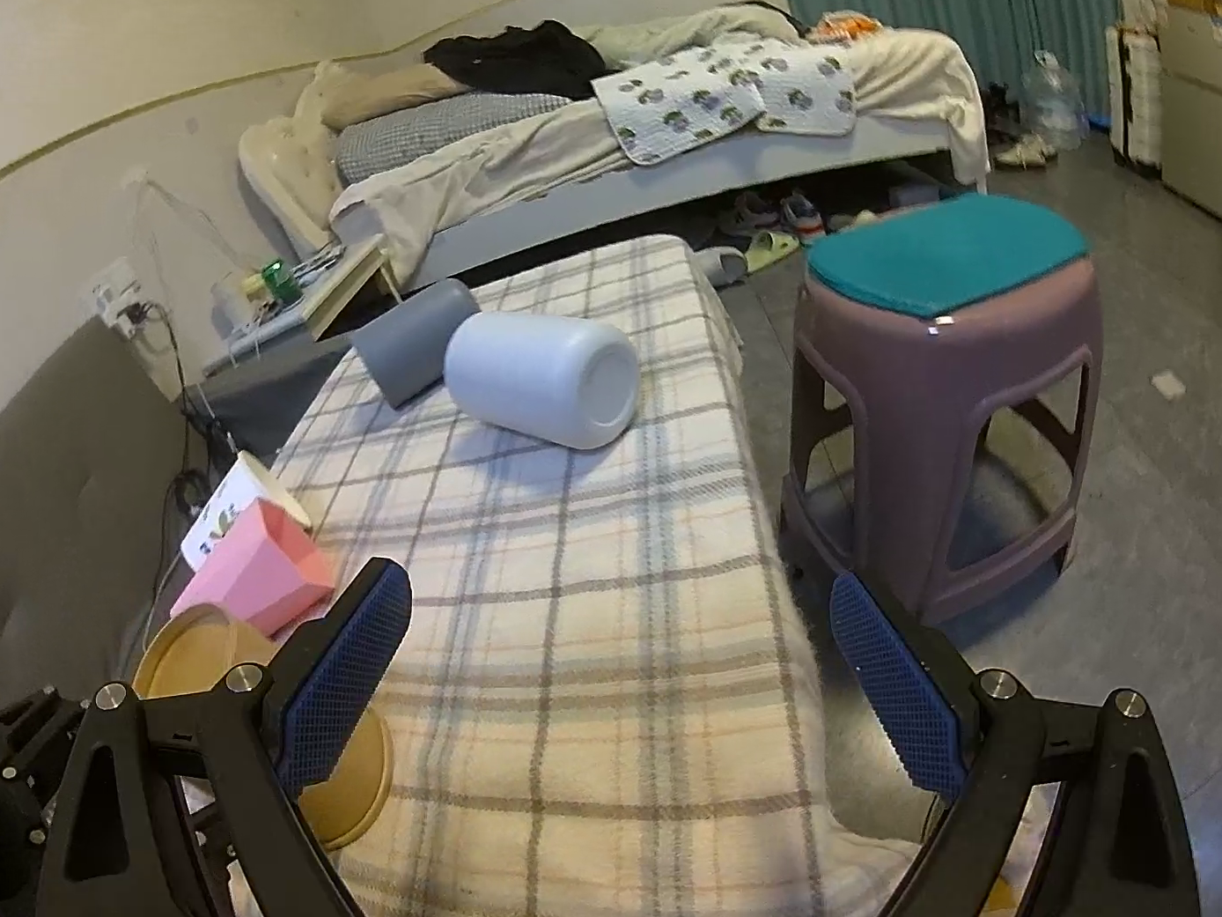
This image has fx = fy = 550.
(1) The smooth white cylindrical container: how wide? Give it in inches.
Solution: 3
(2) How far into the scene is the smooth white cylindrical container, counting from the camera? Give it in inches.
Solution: 11
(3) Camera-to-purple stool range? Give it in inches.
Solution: 16
